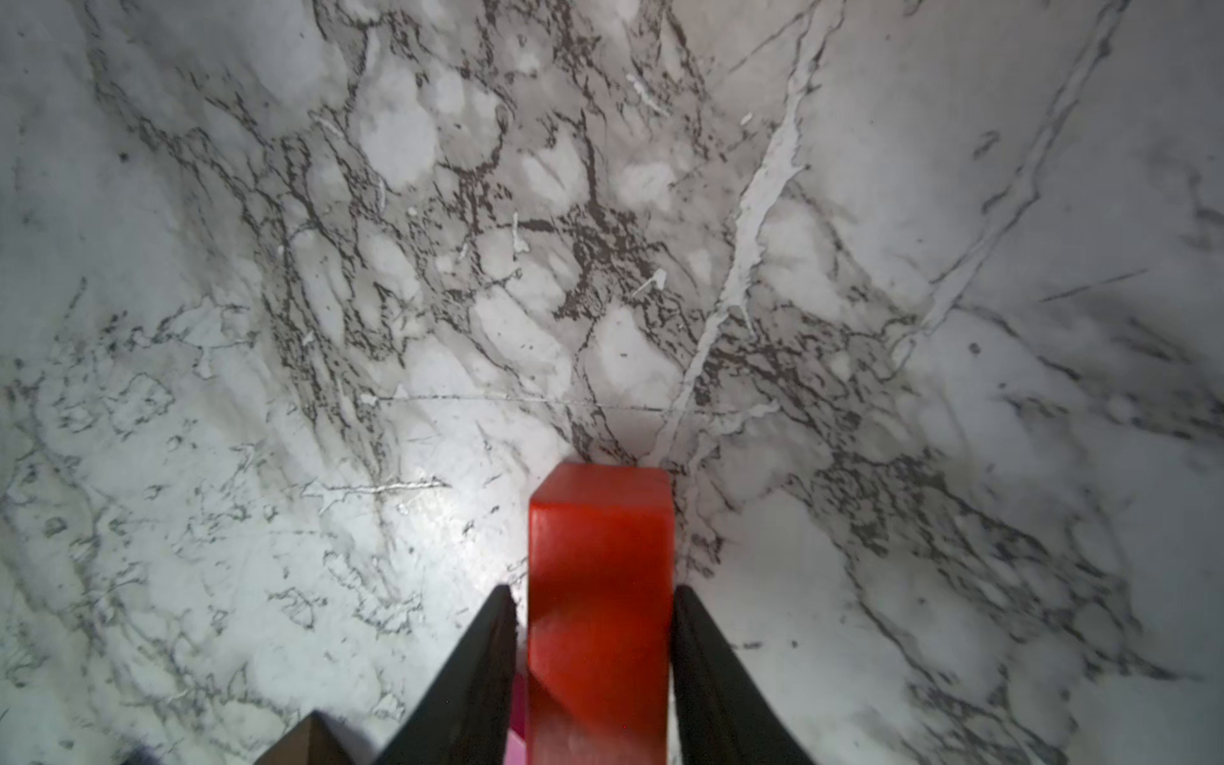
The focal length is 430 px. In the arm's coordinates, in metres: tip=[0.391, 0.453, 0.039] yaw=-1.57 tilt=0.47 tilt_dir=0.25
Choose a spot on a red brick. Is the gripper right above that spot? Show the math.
Red brick: pixel (600, 569)
Spot straight below the gripper: (590, 612)
Error right in the picture ≈ 0.003 m
Error up in the picture ≈ 0.014 m
Picture right, in the arm's axes = (cos(yaw), sin(yaw)) = (cos(-1.57), sin(-1.57)) = (0.001, -1.000)
Picture up, in the arm's axes = (-sin(yaw), cos(yaw)) = (1.000, 0.001)
Move = error right × picture right + error up × picture up = 0.003 × (0.001, -1.000) + 0.014 × (1.000, 0.001) = (0.014, -0.003) m
Target = tip + move = (0.391, 0.453) + (0.014, -0.003) = (0.405, 0.450) m
Length of the move = √(0.014² + (-0.003)²) = 0.014 m
Lined up (within 0.02 m)? 0.014 < 0.02, so yes
